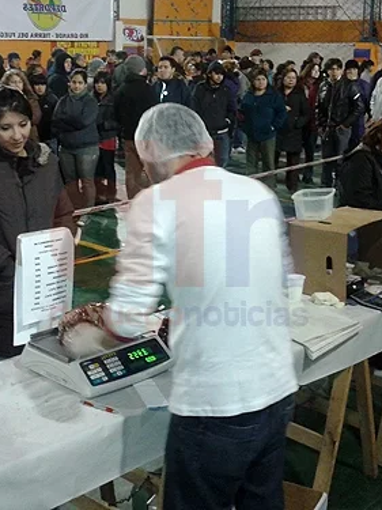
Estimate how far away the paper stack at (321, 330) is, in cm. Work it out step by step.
Endpoints: (291, 329), (360, 329)
Actual size: about 24.3 cm
Size in pixels = 360 - 291 = 69 px
Focal length: about 790 px
Depth = focal length * actual size / size in pixels = 790 * 24.3 / 69 = 278.2 cm
